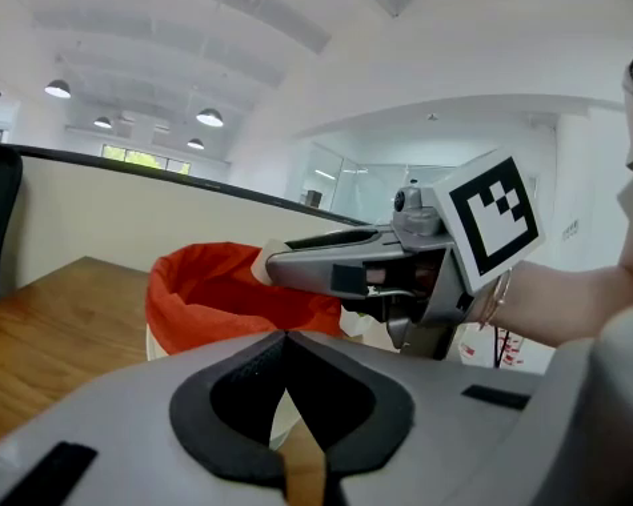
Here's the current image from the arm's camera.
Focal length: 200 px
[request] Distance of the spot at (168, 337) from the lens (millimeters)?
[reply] It's about 102 mm away.
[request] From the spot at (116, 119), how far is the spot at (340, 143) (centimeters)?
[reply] roughly 589.3 cm
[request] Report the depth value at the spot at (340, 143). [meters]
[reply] It's 3.998 m away.
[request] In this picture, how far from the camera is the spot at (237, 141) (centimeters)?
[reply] 460.9 cm from the camera.
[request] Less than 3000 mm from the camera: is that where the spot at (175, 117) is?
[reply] no
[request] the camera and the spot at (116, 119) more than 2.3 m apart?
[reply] yes
